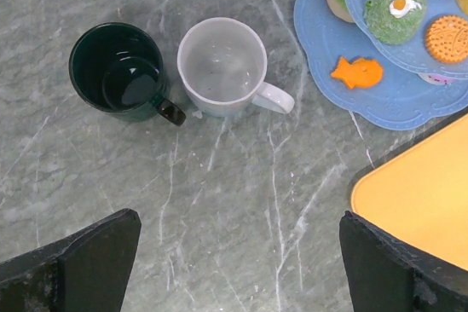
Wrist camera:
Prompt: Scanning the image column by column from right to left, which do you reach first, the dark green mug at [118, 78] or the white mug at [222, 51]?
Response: The white mug

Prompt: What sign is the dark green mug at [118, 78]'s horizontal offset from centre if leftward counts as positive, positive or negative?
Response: Positive

